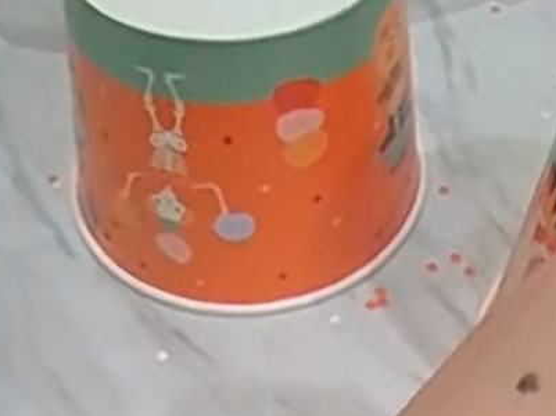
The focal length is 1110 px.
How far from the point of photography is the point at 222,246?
1.450ft

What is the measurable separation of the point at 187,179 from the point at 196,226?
23 mm

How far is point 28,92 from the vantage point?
21.90 inches

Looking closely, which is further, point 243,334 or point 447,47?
point 447,47

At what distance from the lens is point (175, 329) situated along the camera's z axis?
0.464 meters

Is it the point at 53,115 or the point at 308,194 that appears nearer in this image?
the point at 308,194

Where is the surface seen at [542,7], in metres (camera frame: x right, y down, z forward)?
(0.143, -0.108, 0.593)

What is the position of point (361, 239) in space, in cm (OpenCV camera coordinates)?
(3.5, 1.3, 46.8)

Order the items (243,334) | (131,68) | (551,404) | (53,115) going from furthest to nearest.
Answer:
(53,115) > (243,334) > (131,68) > (551,404)

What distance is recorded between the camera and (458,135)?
53.6cm

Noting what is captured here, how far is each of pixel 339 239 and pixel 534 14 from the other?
0.209 meters

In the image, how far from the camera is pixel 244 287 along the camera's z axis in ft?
1.508

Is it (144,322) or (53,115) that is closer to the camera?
(144,322)

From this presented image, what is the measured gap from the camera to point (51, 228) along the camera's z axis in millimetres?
501

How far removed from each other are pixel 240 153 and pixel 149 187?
45 millimetres

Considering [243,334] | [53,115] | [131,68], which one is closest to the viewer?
[131,68]

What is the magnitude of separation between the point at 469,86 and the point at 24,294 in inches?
9.48

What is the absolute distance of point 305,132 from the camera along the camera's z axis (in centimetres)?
41.2

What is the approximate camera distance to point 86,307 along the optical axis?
18.59 inches

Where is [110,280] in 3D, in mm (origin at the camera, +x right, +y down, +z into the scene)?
(-72, 31, 479)

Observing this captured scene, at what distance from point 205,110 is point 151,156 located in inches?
1.40

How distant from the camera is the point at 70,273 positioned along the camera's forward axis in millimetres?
484

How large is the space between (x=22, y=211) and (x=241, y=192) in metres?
0.134
